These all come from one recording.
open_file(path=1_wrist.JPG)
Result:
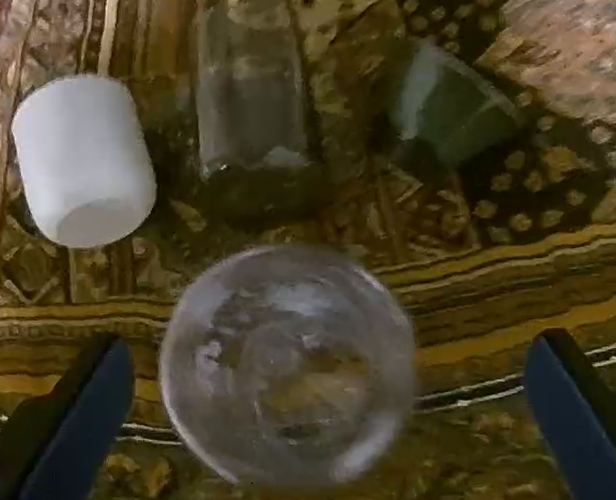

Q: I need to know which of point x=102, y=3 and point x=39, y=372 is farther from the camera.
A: Point x=102, y=3
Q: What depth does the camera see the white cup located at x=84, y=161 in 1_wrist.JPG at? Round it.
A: About 25 centimeters
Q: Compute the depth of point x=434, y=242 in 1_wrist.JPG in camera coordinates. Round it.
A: About 27 centimeters
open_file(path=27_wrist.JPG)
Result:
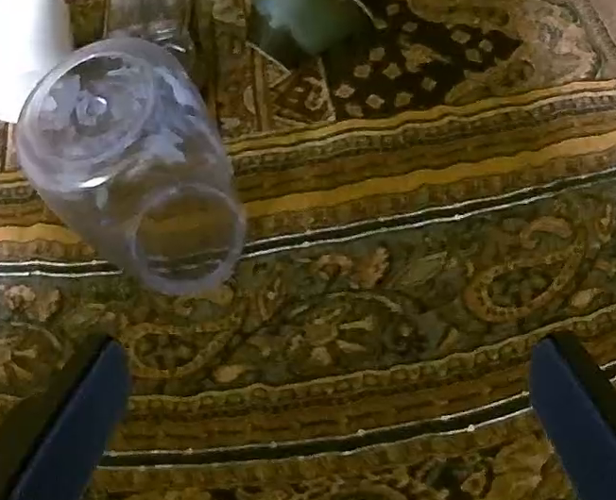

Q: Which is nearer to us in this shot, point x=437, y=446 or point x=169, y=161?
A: Point x=169, y=161
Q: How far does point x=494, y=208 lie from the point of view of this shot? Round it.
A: About 28 centimeters
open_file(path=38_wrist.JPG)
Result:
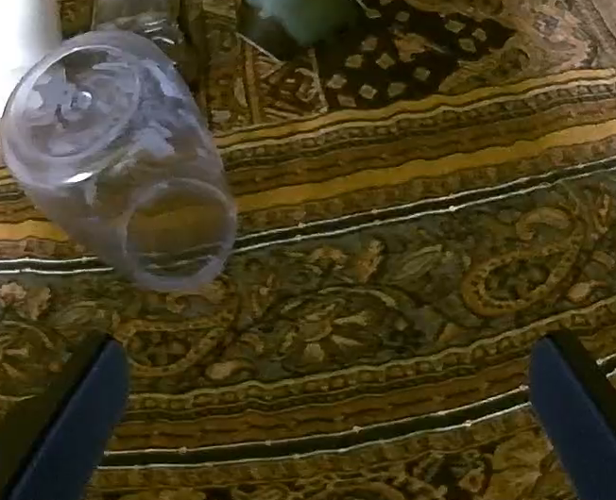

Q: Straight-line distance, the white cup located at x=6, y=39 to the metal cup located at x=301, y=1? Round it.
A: About 17 centimeters
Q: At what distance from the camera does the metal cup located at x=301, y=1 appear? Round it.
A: About 28 centimeters
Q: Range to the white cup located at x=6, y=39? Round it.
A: About 28 centimeters
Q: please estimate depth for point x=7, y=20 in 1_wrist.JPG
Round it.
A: About 37 centimeters
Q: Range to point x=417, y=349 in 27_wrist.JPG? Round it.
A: About 26 centimeters
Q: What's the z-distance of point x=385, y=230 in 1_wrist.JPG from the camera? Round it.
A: About 28 centimeters
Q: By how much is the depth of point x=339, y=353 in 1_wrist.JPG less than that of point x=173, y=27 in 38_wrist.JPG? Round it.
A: 14 centimeters
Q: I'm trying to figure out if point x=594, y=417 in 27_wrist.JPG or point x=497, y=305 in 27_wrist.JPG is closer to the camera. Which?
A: Point x=594, y=417 in 27_wrist.JPG
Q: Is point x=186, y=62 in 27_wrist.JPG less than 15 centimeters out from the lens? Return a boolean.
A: False
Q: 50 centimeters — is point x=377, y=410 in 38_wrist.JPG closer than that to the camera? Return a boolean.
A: True
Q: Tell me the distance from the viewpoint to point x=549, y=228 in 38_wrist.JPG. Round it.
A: About 27 centimeters
